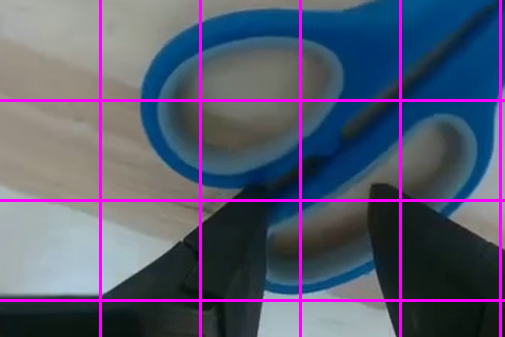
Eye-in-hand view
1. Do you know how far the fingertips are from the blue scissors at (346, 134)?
Roughly 0.018 m
